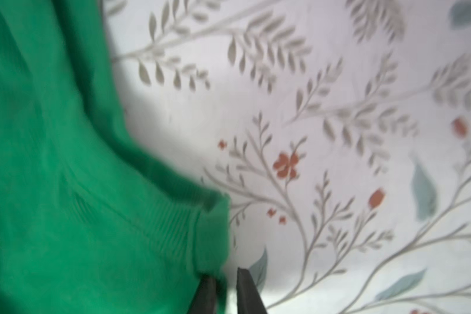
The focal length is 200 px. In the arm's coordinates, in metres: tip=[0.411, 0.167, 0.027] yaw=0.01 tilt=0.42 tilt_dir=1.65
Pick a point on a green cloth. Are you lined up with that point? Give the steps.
Green cloth: pixel (85, 237)
Spot straight below the gripper: (225, 272)
Error right in the image ≈ -0.066 m
Error up in the image ≈ 0.020 m
Image right, in the arm's axes = (cos(yaw), sin(yaw)) = (cos(0.01), sin(0.01)) = (1.000, 0.010)
Image up, in the arm's axes = (-sin(yaw), cos(yaw)) = (-0.010, 1.000)
Move = error right × image right + error up × image up = -0.066 × (1.000, 0.010) + 0.020 × (-0.010, 1.000) = (-0.066, 0.019) m
Target = tip + move = (0.411, 0.167) + (-0.066, 0.019) = (0.345, 0.186) m
Distance to move = √((-0.066)² + 0.019²) = 0.069 m
Lined up (within 0.02 m)? 0.069 ≥ 0.02, so no
